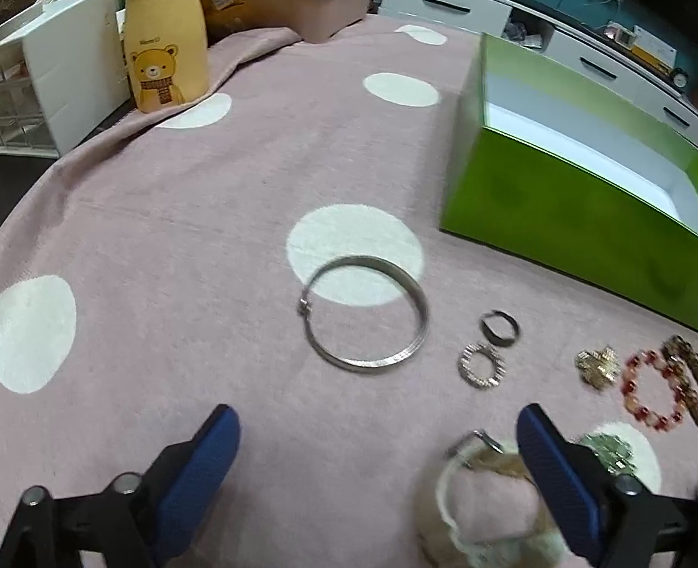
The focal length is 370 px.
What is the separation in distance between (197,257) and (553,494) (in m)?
0.18

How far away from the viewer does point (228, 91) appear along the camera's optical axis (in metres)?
0.28

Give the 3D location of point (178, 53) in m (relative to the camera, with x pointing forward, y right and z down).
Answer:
(0.226, -0.134, -0.178)

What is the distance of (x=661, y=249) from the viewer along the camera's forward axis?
6.36 inches

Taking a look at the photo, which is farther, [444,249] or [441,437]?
[444,249]

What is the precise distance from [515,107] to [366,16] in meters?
0.30

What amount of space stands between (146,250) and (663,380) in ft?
1.06

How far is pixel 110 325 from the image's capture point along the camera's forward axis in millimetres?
155

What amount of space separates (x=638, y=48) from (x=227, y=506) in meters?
2.49

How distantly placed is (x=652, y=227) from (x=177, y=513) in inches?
9.41

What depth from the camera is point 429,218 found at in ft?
0.72

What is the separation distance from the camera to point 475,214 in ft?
0.64

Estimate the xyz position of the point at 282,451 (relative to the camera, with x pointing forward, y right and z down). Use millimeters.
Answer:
(136, -27, 66)

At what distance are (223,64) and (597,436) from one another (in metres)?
0.40

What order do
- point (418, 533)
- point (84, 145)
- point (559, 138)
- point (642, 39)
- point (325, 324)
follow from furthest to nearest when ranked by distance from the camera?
point (642, 39)
point (559, 138)
point (84, 145)
point (325, 324)
point (418, 533)

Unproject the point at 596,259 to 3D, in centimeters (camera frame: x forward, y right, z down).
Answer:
(18.9, 14.7, -1.6)

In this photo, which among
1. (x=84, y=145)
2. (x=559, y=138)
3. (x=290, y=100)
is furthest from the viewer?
(x=559, y=138)

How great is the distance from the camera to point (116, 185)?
0.677 ft

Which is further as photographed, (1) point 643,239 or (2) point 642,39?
(2) point 642,39

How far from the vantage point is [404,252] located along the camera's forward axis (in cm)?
20.0

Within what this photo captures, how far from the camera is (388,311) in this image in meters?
0.18

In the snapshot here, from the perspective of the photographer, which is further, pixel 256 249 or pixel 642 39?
pixel 642 39

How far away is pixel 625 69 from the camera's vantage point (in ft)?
4.19
